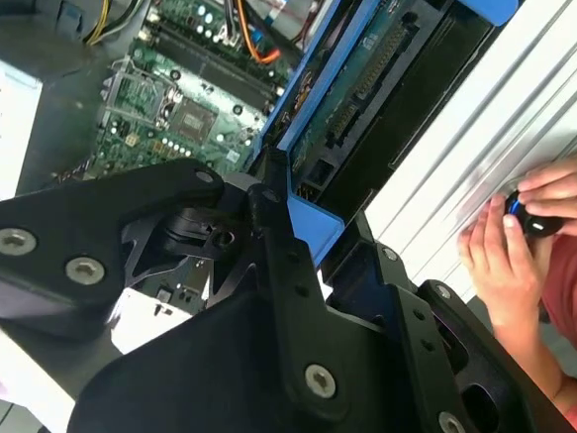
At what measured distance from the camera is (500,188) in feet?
1.592

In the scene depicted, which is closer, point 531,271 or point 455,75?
point 455,75

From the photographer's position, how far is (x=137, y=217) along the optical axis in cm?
8.5

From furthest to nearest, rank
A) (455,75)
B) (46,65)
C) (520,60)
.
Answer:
(520,60)
(46,65)
(455,75)

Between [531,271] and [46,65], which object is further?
[531,271]

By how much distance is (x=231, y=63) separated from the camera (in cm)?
40.0

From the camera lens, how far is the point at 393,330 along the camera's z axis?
0.295ft

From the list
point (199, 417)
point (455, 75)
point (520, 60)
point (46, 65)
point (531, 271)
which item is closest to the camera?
point (199, 417)

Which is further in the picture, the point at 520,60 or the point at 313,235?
the point at 520,60

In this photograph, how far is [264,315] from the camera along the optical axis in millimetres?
75

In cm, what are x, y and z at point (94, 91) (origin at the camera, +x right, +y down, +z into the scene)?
(-19.4, -12.5, 38.5)

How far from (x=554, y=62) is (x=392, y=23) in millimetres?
406

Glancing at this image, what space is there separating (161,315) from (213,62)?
0.257 meters

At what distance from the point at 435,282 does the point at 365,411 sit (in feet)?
0.211

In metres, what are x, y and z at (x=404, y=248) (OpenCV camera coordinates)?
(0.157, 0.043, 0.535)

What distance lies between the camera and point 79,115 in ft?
1.248

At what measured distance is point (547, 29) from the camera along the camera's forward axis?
1.306 feet

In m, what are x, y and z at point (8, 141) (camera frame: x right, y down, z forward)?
(-0.226, -0.061, 0.309)

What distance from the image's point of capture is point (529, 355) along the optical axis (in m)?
0.570

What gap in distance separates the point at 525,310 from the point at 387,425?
1.755 feet

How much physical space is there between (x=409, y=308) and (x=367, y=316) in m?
0.017

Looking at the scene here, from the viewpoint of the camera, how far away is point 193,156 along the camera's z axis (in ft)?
1.507

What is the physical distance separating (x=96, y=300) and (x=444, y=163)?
0.472 m
